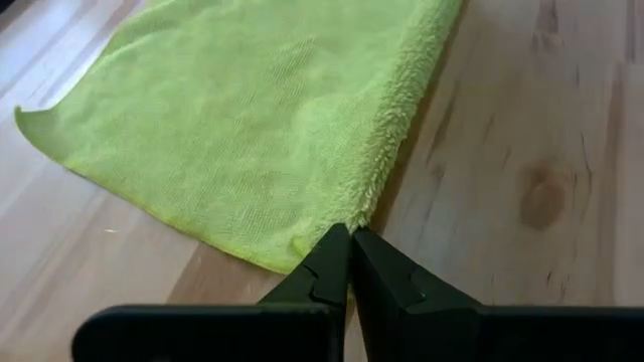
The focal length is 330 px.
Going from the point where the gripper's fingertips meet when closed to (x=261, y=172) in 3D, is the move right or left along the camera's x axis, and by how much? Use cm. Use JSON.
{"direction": "left", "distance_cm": 4.4}

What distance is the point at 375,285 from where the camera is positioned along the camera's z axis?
0.240 ft

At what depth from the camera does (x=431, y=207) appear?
0.159 metres

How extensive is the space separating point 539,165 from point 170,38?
0.248m

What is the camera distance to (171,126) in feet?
0.659

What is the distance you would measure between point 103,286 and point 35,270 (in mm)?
43

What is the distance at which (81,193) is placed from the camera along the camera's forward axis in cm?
19.1

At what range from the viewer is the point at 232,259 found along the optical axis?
16.1 cm

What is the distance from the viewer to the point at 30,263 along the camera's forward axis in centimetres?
17.5

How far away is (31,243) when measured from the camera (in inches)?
7.09

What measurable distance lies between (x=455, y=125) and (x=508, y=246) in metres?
0.069

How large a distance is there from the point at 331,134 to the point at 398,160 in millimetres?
39

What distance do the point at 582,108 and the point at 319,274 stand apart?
18.1 cm

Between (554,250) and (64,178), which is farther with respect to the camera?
(64,178)

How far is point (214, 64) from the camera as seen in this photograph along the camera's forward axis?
21.6 cm

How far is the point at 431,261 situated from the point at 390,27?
148 mm

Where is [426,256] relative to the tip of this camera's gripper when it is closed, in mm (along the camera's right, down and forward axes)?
(37, 15, 40)

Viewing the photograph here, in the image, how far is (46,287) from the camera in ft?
0.550

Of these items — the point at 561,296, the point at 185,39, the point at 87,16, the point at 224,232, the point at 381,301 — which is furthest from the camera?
the point at 87,16

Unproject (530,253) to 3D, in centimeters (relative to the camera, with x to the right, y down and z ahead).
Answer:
(9.1, 3.1, 14.3)

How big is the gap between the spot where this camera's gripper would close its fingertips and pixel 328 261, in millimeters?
36

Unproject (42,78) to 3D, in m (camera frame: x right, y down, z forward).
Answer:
(-0.213, -0.079, 0.244)

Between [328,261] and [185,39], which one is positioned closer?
[328,261]

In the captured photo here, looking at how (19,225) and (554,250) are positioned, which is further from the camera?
(19,225)

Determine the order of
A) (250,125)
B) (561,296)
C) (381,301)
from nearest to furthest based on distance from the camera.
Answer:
(381,301) < (561,296) < (250,125)

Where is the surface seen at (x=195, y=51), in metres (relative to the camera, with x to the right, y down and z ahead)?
(-0.089, -0.091, 0.223)

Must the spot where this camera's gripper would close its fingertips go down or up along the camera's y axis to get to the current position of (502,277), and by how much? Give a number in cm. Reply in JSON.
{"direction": "down", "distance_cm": 2.2}
